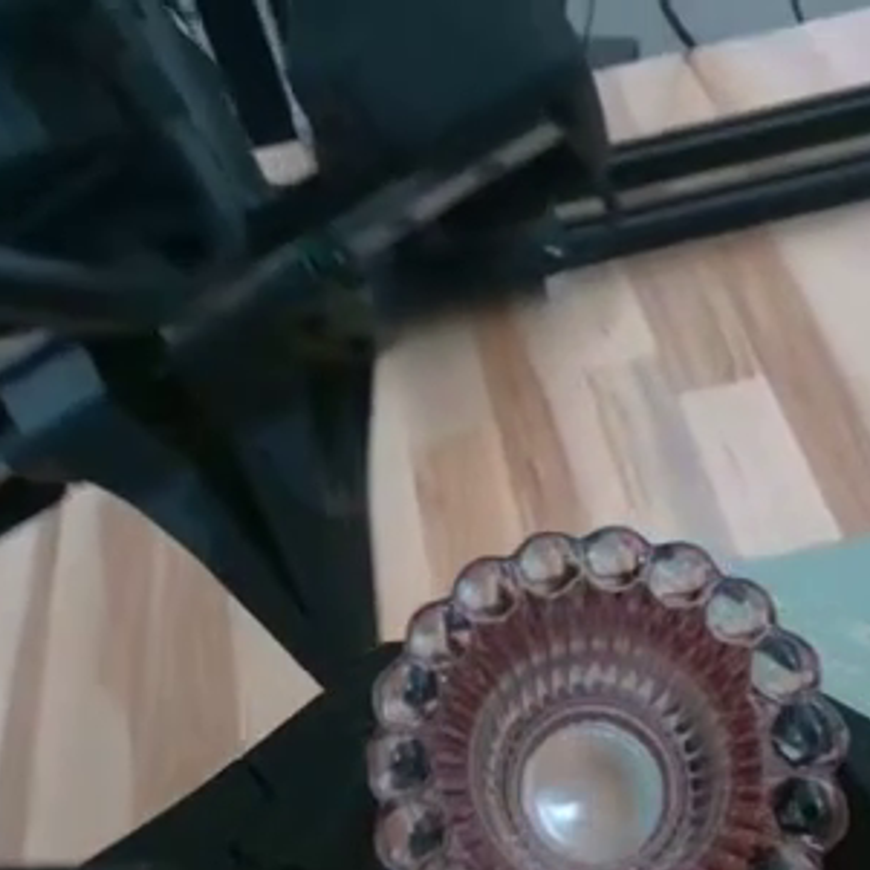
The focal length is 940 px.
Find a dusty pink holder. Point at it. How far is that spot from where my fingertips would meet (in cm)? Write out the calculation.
Where the fingertips would meet: at (571, 687), depth ≈ 10.9 cm
Dusty pink holder: at (608, 747), depth ≈ 8.1 cm
Forward = object depth − fingertip depth = 8.1 − 10.9 = -2.8 cm
Right of the fingertips ≈ 0.0 cm
Down from the fingertips ≈ 0.0 cm
Straight-line distance = √(forward² + right² + down²) = √((-2.8)² + 0.0² + 0.0²) = 2.8 cm
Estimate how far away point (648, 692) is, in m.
0.082
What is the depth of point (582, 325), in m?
0.493
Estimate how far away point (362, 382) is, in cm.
19.7
